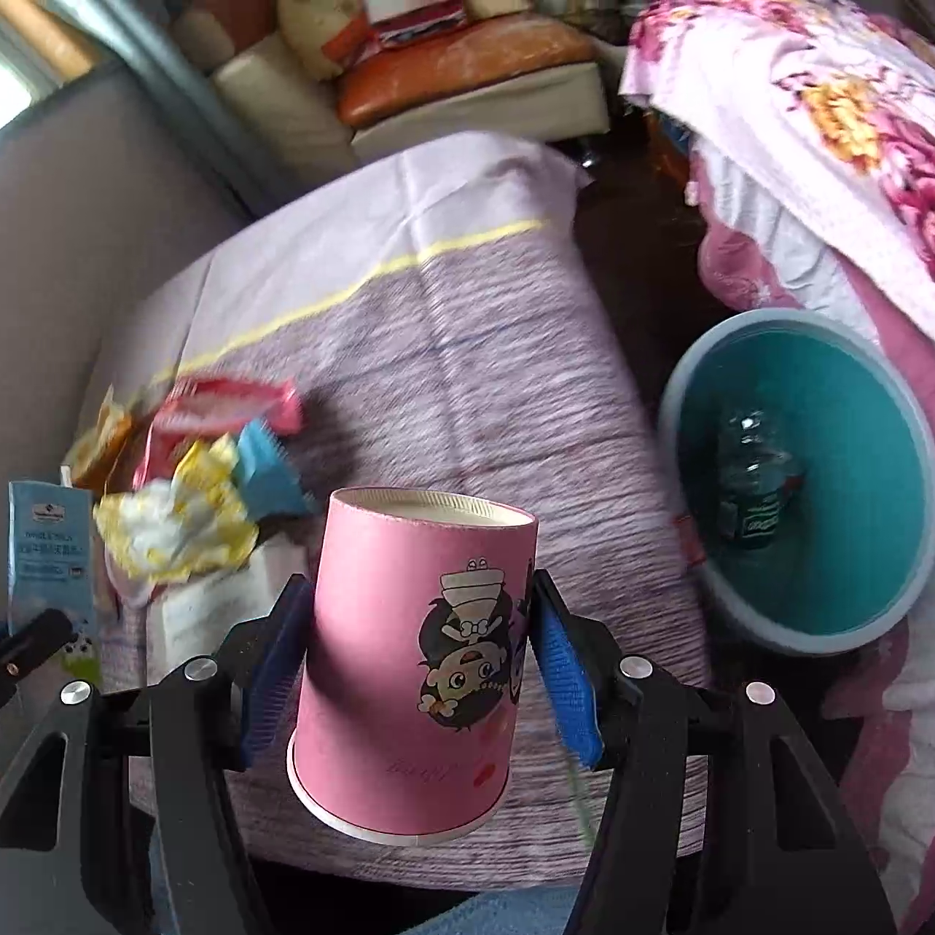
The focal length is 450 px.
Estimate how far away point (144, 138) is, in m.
0.671
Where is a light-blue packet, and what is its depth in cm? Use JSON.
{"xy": [267, 467], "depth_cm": 22.1}
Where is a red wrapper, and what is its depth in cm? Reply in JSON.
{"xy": [231, 405], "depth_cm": 24.4}
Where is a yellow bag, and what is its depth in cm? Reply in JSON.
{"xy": [173, 525], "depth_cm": 22.9}
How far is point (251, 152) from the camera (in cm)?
79.9
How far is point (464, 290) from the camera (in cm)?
27.0
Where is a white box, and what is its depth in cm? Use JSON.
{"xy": [209, 613], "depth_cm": 22.5}
